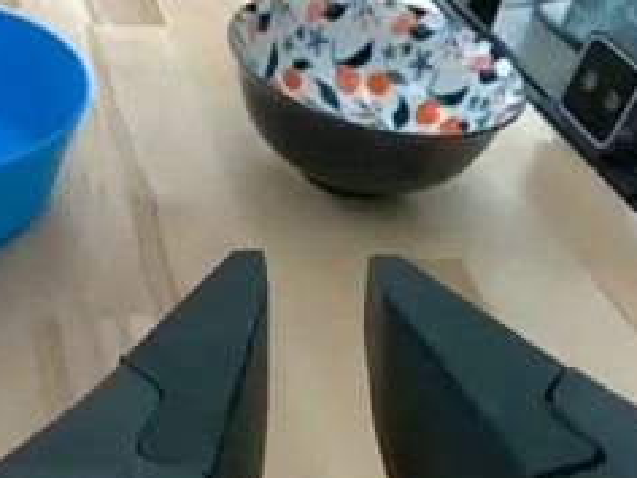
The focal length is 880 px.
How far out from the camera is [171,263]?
32.2cm

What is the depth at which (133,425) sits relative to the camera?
6.4 cm

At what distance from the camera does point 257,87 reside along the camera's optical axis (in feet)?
1.106

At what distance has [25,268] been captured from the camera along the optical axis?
30.3cm

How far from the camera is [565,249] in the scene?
15.14 inches

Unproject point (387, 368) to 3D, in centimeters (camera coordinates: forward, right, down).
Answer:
(9.6, 0.7, 1.4)

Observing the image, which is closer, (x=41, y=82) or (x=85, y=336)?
(x=85, y=336)

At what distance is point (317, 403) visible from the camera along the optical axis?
0.937 ft

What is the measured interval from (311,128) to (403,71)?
0.109 m

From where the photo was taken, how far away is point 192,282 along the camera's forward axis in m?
0.317

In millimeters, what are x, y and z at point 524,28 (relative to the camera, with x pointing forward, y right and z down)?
(3192, 749, -771)

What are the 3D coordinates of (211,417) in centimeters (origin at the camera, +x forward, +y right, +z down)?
(6.6, -0.8, 1.3)

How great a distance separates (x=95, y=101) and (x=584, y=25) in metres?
2.988

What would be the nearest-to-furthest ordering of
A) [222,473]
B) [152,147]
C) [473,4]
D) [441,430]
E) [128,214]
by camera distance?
1. [222,473]
2. [441,430]
3. [128,214]
4. [152,147]
5. [473,4]

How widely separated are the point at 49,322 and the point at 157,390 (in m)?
0.230

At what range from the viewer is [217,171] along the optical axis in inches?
14.66

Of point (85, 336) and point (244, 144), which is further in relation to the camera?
point (244, 144)

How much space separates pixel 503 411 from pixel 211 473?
0.024 metres

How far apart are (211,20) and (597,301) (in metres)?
0.256

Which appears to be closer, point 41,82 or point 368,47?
point 41,82

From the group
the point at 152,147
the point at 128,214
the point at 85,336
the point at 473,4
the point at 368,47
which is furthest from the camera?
the point at 473,4

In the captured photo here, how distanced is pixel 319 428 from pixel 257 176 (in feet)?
0.431

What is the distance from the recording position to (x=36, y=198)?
0.306m
